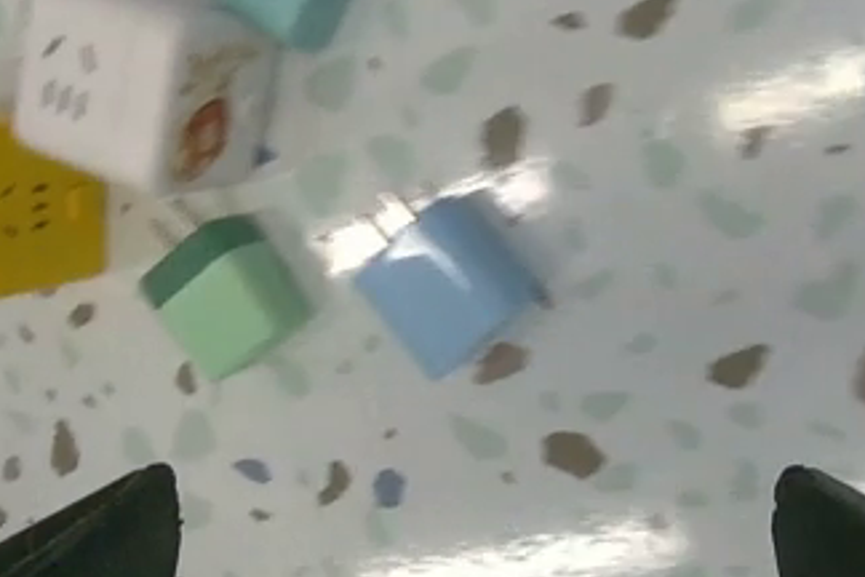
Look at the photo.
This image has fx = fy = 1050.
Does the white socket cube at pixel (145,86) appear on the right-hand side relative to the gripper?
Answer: no
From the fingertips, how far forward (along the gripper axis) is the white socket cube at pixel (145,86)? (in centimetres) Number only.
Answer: 17.7
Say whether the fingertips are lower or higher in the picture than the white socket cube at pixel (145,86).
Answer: lower
